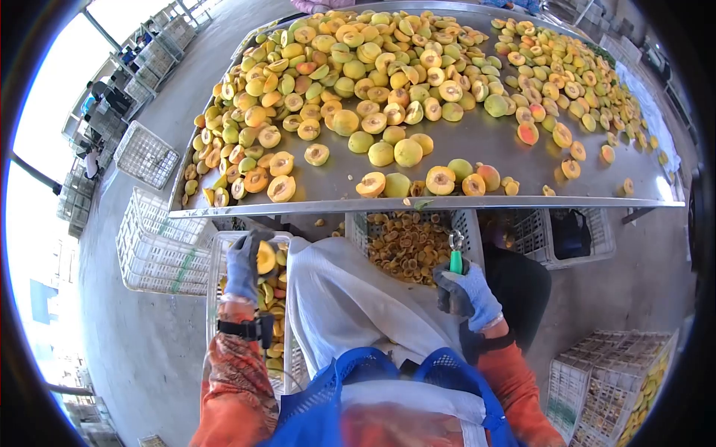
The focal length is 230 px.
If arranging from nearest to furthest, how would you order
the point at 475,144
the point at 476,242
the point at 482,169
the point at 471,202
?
the point at 471,202 < the point at 482,169 < the point at 475,144 < the point at 476,242

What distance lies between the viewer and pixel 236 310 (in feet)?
1.014

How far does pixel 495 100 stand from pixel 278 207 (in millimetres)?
590

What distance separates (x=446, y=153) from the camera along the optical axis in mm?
495

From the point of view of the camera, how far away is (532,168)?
43.1cm

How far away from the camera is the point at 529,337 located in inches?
12.42

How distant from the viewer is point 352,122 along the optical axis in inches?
20.30

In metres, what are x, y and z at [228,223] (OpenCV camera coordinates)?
(-0.661, 0.017, 1.049)

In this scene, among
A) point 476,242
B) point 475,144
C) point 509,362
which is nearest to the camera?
point 509,362

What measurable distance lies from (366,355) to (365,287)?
0.134 meters

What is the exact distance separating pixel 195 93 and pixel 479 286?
298.6cm

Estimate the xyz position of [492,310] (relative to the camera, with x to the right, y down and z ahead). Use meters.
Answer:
(0.206, 0.139, 0.286)

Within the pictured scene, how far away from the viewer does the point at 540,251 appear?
55.2 centimetres

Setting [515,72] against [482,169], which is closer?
[482,169]

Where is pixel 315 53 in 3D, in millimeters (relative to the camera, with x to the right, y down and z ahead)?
(-121, -484, 529)

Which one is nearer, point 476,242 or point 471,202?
point 471,202

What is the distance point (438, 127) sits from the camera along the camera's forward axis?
516 mm

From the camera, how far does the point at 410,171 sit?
510 mm

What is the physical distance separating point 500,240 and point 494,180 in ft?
1.483

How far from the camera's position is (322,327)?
403 mm

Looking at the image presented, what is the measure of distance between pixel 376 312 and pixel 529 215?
2.068 ft

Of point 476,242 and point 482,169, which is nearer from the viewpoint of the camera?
point 482,169

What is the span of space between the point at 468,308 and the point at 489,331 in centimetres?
5.5
